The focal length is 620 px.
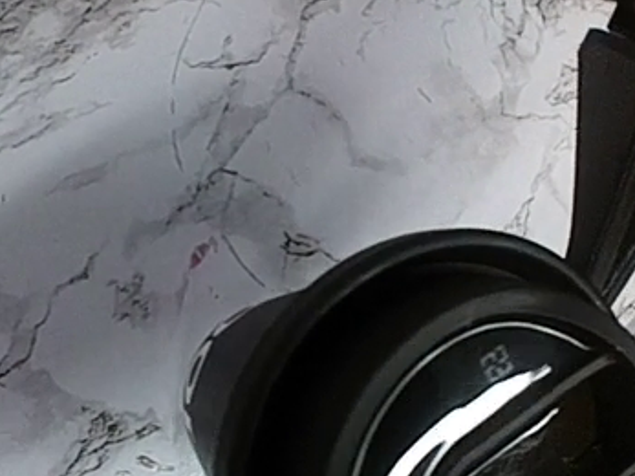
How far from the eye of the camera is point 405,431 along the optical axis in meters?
0.085

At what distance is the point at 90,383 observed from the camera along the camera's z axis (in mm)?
182

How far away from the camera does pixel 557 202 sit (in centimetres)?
27.2

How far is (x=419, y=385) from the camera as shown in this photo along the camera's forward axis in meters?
0.086

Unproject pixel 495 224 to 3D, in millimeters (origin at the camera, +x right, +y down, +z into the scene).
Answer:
(75, -7, 254)

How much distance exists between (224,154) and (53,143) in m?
0.057

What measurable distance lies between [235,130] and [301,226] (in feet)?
0.133

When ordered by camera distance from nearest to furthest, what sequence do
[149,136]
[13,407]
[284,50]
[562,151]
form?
[13,407]
[149,136]
[284,50]
[562,151]

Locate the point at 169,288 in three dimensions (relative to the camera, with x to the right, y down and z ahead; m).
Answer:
(-0.048, 0.016, 0.196)

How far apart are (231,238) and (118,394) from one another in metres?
0.063

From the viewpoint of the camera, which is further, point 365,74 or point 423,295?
point 365,74

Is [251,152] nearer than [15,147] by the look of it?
No

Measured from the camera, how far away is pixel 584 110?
12.2cm

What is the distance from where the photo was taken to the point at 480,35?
263mm

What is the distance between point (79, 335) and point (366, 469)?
130 mm

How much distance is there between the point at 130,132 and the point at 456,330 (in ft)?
0.473

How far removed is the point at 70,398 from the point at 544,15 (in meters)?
0.270

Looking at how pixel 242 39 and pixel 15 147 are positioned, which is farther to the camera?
pixel 242 39

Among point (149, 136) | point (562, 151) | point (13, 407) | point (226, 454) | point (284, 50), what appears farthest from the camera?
point (562, 151)

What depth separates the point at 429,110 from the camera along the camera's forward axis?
246 millimetres

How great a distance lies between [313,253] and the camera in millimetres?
218

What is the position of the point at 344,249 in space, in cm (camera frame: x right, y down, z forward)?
(1.0, 0.4, 22.4)

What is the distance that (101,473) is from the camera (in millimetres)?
179
